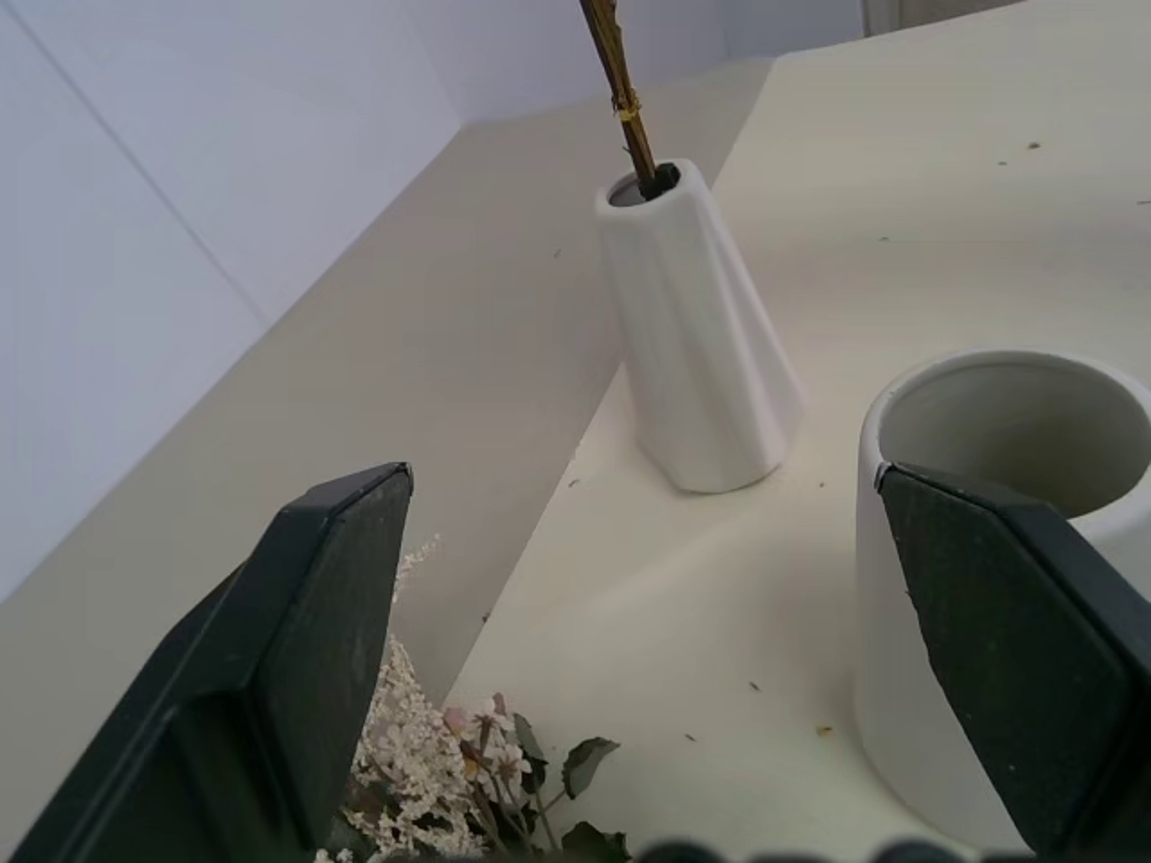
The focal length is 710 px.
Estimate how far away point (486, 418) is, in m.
0.456
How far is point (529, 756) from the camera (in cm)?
26.9
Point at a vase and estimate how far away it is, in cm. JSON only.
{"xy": [693, 333], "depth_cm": 28.5}
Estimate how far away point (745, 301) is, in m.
0.292
